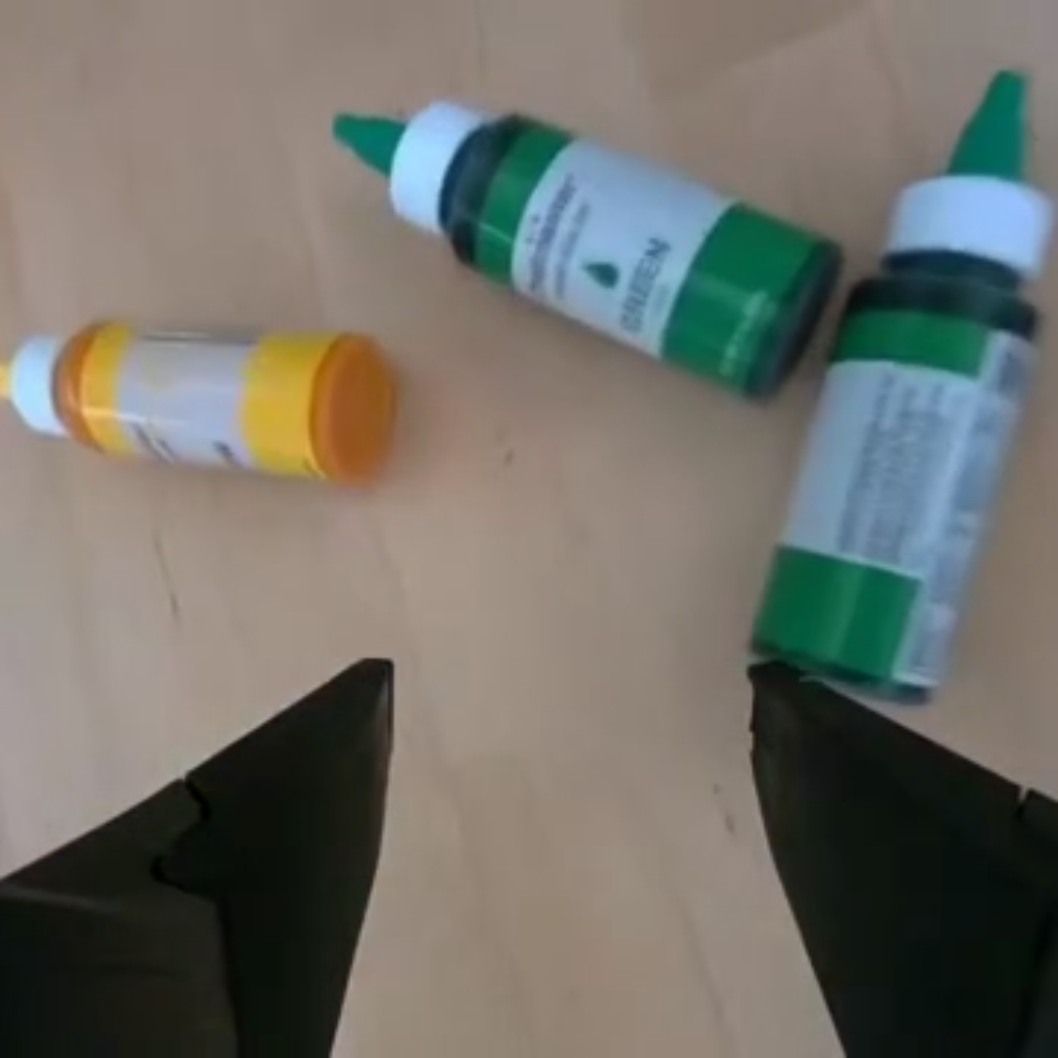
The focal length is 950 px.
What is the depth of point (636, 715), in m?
0.21
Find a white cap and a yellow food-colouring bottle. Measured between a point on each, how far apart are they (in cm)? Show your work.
White cap: pixel (448, 121), depth ≈ 20.6 cm
Yellow food-colouring bottle: pixel (277, 401), depth ≈ 20.9 cm
Difference in the image plane ≈ 7.1 cm
Depth difference = 20.9 - 20.6 = 0.3 cm
Total distance = √(difference in the image plane² + depth difference²) = √(7.1² + 0.3²) = 7.1 cm
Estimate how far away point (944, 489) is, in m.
0.17
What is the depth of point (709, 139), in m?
0.22
